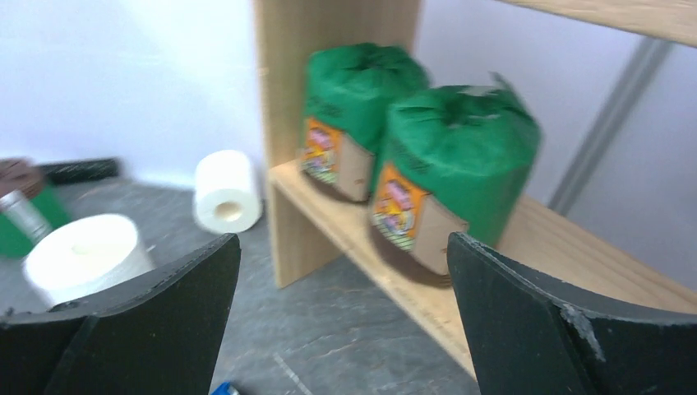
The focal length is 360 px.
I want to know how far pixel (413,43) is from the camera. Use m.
0.414
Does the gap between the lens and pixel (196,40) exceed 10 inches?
yes
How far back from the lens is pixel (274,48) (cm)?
31.0
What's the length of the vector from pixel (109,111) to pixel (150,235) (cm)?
24.5
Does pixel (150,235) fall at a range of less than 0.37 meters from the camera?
no
